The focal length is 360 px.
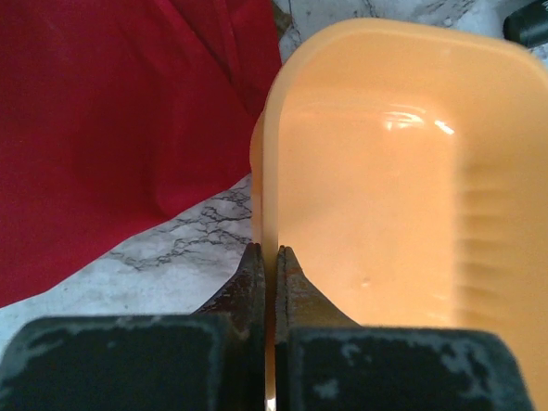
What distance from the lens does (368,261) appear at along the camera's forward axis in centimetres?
21.0

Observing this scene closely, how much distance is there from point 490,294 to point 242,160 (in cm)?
17.4

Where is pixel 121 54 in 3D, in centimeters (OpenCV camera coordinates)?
(-9.4, -9.3, 22.3)

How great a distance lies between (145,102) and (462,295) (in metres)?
0.237

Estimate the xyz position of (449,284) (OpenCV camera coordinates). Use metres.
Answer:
(0.110, 0.049, 0.224)

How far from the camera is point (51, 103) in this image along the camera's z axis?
0.198 metres

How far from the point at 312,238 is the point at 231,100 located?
111 mm

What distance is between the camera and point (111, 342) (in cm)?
3.4

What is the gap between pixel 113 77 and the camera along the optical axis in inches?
8.70

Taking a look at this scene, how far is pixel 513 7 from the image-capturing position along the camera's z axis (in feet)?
0.806

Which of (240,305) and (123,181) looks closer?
(240,305)

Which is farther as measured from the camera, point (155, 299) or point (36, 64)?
point (155, 299)

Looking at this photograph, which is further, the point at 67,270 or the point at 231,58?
the point at 231,58

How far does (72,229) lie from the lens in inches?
8.33

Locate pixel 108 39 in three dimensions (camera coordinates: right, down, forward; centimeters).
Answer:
(-9.9, -10.0, 21.9)

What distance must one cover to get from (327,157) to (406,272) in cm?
8.5

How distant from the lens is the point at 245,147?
0.801 feet

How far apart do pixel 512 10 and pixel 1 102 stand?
1.047ft

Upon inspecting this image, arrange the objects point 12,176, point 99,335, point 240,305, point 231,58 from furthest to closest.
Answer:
point 231,58, point 12,176, point 240,305, point 99,335

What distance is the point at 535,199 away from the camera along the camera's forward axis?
18.5cm

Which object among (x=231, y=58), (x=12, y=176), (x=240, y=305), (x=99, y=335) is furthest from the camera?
(x=231, y=58)

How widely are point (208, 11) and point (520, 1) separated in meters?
0.214

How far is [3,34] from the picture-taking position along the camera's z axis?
196mm
